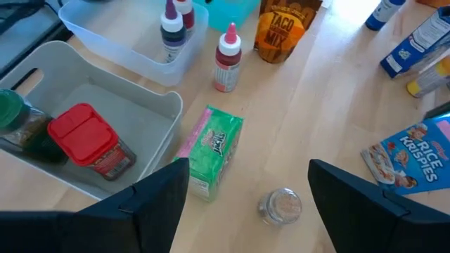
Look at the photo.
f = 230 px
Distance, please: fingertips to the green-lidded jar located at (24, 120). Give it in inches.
About 9.1 inches.
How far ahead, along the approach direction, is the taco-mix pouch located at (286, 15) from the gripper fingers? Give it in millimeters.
About 262 millimeters.
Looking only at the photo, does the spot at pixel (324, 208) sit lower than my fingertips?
Yes.
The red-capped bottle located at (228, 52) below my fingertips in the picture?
No.
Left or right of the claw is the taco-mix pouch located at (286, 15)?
Right.
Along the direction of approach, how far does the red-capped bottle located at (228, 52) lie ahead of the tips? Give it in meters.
About 0.208 meters.
